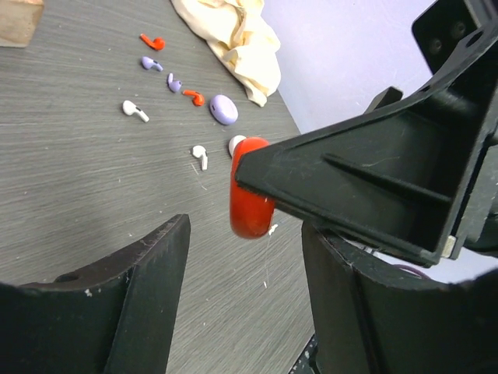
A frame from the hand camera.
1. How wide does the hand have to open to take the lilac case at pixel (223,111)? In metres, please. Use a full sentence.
For the lilac case at pixel (223,111), the width is 0.049 metres.
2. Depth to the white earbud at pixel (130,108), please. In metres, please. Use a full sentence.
The camera is separated from the white earbud at pixel (130,108) by 0.334 metres.
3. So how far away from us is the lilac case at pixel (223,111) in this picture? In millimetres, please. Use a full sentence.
Seen from the camera, the lilac case at pixel (223,111) lies at a depth of 457 millimetres.
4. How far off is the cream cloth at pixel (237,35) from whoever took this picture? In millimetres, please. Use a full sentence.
The distance from the camera to the cream cloth at pixel (237,35) is 526 millimetres.
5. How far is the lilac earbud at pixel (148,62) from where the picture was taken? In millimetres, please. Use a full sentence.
The depth of the lilac earbud at pixel (148,62) is 389 millimetres.
